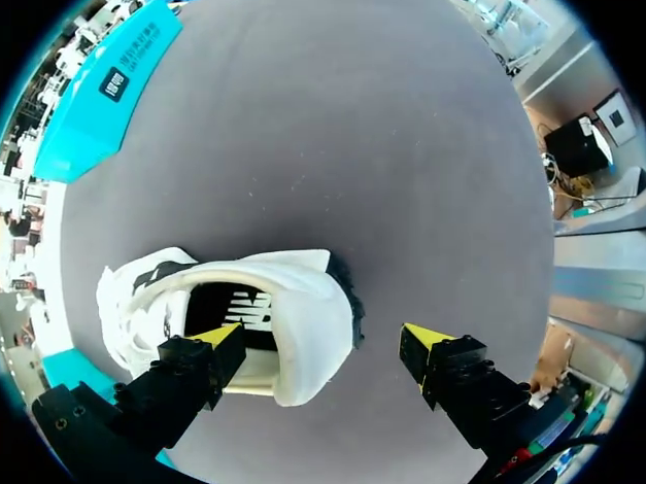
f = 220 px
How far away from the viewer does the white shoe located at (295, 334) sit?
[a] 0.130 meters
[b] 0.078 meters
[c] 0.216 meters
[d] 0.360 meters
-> b
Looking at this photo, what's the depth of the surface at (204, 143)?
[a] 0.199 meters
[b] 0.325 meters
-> a
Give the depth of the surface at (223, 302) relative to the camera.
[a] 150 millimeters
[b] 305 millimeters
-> a
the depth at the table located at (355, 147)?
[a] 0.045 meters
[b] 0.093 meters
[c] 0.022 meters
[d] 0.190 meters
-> d
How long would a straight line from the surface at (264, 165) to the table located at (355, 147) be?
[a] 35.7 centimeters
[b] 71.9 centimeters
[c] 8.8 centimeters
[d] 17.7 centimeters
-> c
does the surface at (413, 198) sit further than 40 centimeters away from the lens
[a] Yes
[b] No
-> b
